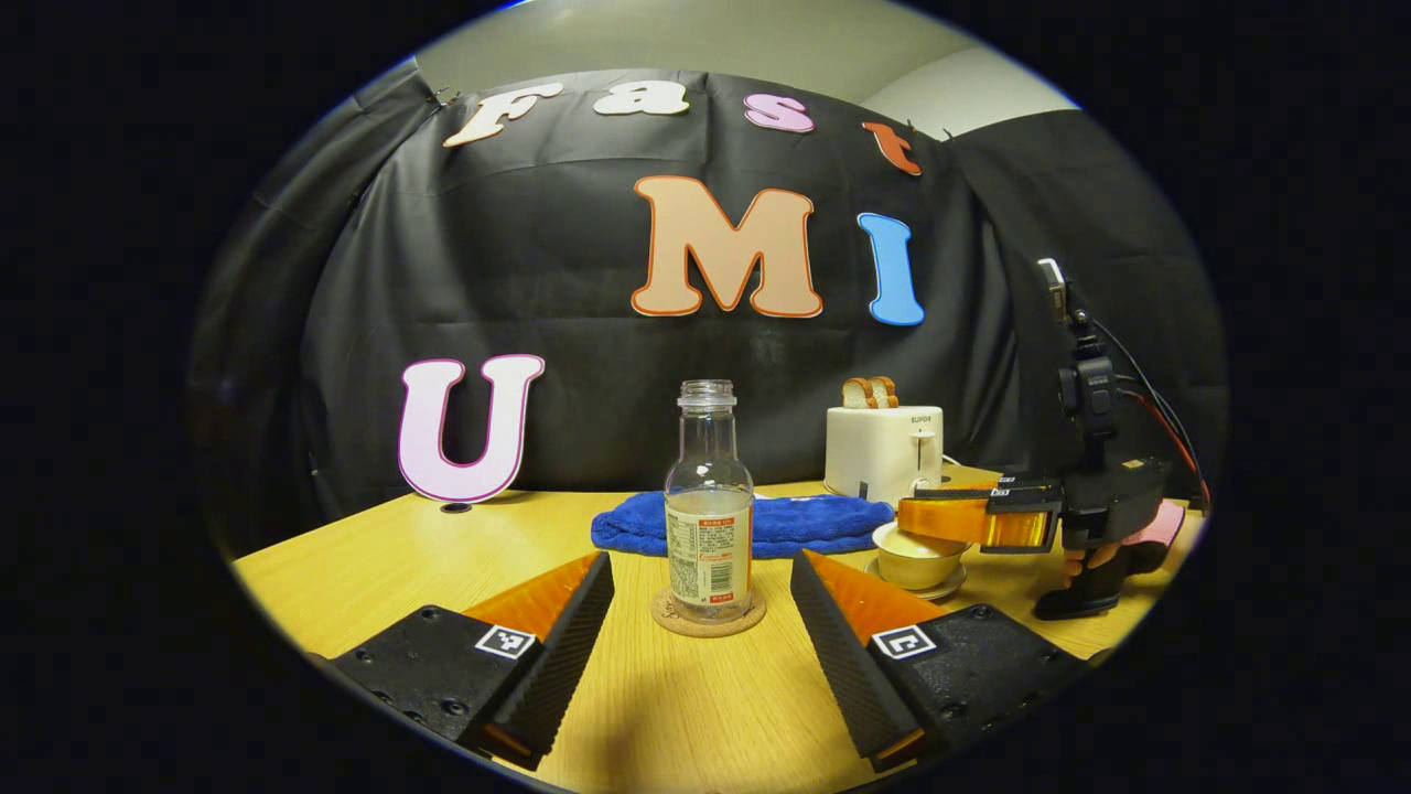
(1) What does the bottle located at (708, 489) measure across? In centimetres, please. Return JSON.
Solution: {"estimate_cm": 5.1}
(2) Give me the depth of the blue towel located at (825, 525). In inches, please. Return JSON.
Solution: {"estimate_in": 12.7}
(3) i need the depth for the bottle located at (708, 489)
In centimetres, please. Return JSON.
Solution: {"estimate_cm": 19.2}
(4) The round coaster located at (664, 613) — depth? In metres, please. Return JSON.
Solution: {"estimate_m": 0.207}
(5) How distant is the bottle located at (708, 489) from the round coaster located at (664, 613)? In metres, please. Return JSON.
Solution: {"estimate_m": 0.117}
